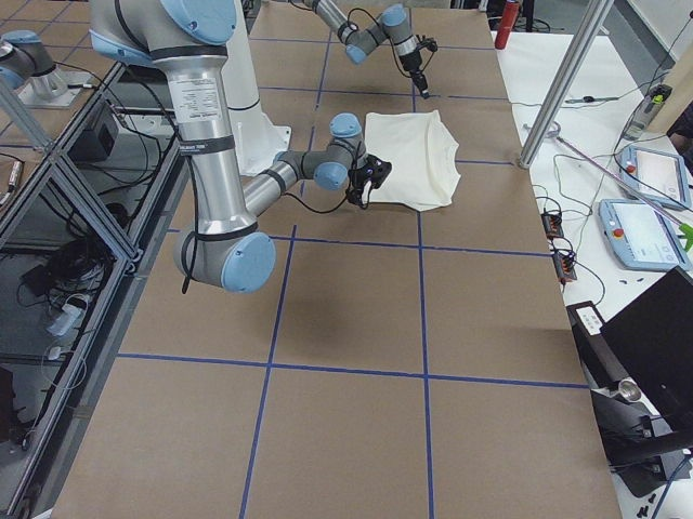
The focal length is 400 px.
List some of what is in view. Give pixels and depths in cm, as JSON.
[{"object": "grabber reach tool", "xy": [554, 132], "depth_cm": 169.1}, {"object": "red cylinder bottle", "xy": [509, 17], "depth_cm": 198.9}, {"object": "aluminium frame post", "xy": [593, 18], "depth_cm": 101.3}, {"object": "green strap wristwatch", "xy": [585, 98], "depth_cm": 186.5}]
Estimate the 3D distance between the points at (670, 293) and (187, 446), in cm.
108.1
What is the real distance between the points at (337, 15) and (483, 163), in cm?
77.5
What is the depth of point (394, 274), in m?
1.18
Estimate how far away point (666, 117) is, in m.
1.66
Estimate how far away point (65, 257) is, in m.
2.06
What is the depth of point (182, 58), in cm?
58.6
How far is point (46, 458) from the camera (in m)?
1.65
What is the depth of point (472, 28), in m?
2.05
